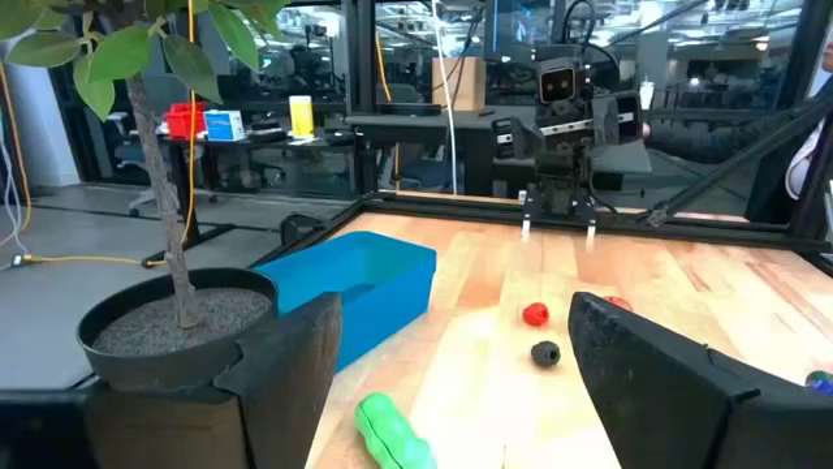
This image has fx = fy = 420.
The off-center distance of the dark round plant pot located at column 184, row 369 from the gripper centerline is 15 cm left.
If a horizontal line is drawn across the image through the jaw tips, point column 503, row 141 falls above it.
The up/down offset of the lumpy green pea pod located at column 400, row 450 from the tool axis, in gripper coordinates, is 16 cm down.
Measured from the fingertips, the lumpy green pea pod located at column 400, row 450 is 19 cm away.
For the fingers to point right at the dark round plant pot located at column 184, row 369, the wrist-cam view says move down.
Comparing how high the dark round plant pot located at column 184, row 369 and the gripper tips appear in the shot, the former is lower.
